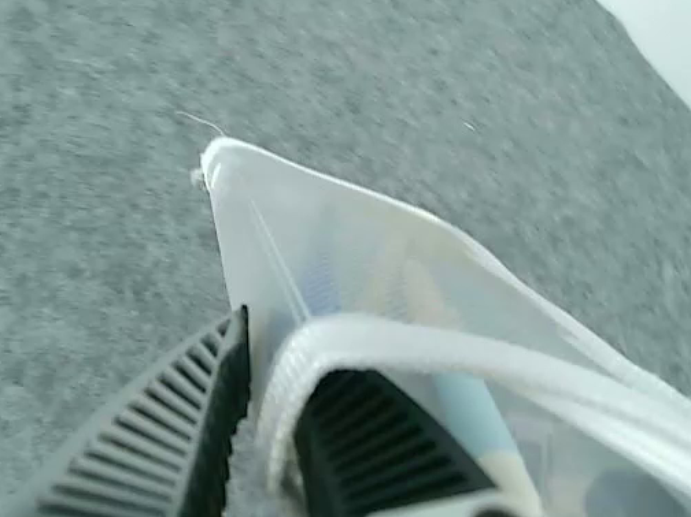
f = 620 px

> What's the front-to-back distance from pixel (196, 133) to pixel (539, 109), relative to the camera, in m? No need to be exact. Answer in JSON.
{"value_m": 0.06}
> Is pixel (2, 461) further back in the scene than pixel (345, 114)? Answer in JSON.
{"value": false}
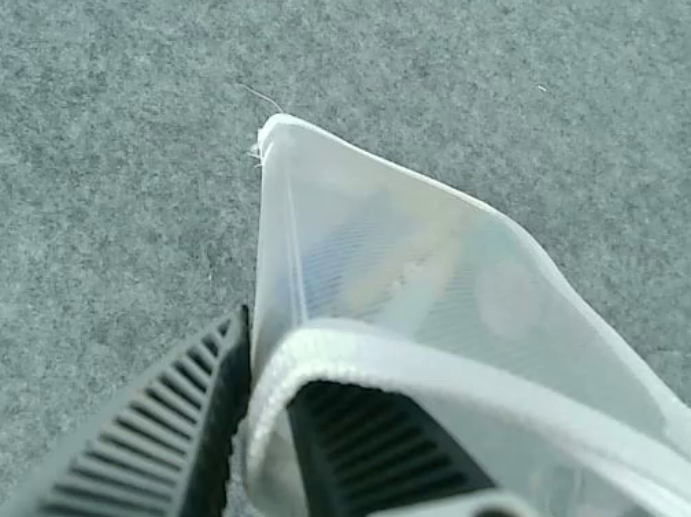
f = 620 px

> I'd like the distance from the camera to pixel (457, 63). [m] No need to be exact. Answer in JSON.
{"value_m": 0.31}
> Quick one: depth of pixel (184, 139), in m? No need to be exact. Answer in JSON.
{"value_m": 0.27}
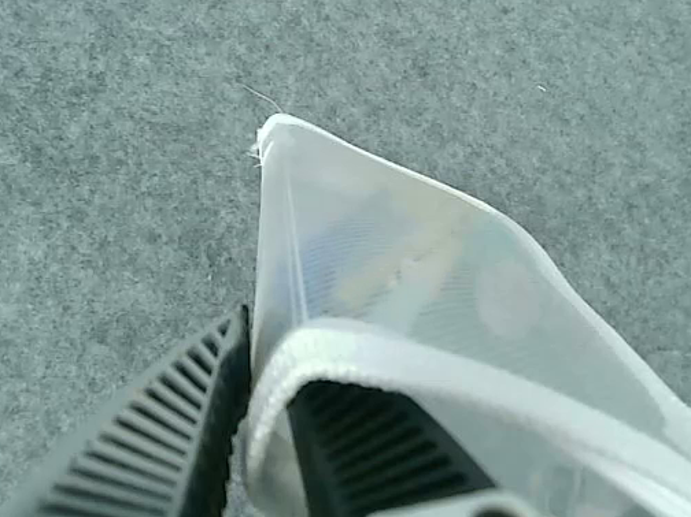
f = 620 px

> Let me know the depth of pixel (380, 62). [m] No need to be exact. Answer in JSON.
{"value_m": 0.30}
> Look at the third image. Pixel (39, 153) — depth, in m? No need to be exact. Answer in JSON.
{"value_m": 0.25}
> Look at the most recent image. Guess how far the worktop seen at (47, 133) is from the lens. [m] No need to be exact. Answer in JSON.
{"value_m": 0.25}
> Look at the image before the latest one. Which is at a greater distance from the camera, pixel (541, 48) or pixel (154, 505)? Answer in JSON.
{"value": "pixel (541, 48)"}
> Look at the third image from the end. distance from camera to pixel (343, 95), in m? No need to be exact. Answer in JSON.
{"value_m": 0.30}
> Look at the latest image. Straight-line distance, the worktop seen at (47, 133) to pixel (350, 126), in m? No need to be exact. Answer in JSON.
{"value_m": 0.13}
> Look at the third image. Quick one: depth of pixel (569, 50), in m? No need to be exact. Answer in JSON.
{"value_m": 0.32}
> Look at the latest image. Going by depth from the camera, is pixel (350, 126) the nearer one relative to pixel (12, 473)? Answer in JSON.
{"value": false}
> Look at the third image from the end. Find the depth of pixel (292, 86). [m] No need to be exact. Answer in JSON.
{"value_m": 0.30}
